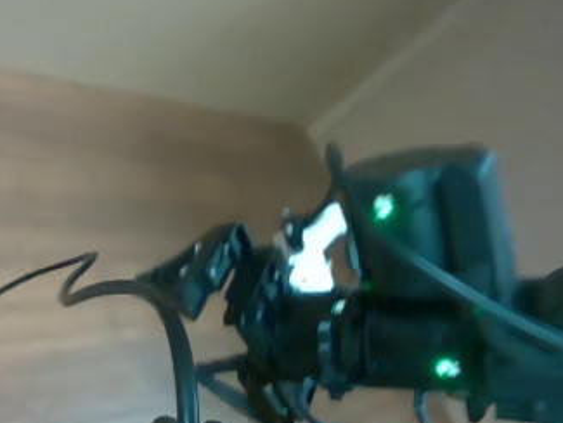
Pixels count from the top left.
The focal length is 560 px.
Along the camera's viewing axis, point (x=187, y=99) is ninety-two centimetres out.
The scene depth at point (x=253, y=307) is thirty-one centimetres.
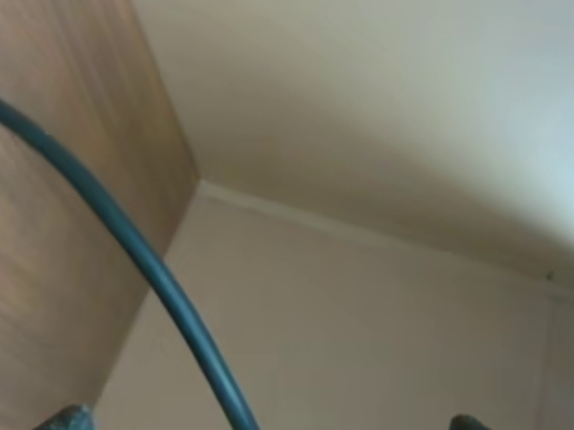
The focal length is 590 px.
Along the camera's viewing axis, the beige wall located at (x=425, y=139) is seventy-seven centimetres out.
The scene depth at point (x=569, y=325) is ninety-three centimetres.
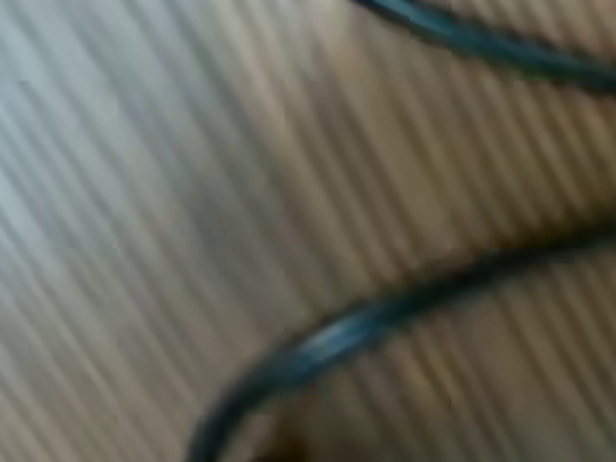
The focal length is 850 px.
Along the camera's viewing axis, point (x=134, y=324) is ten centimetres out.
The scene depth at point (x=110, y=298) is ten centimetres.
